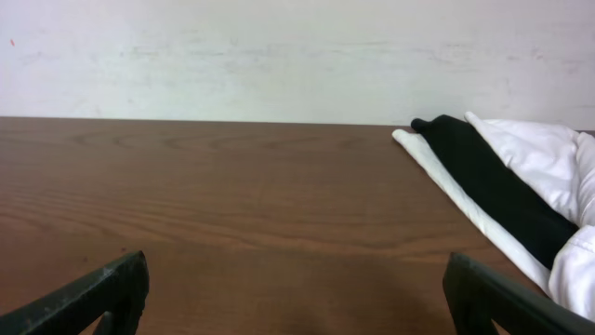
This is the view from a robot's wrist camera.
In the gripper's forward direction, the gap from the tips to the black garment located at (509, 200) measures 23.7 cm.
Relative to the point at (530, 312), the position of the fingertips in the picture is higher.
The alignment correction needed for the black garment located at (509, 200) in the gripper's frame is 25.4 cm to the right and 11.4 cm down.
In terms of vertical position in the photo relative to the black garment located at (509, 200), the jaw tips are further down.
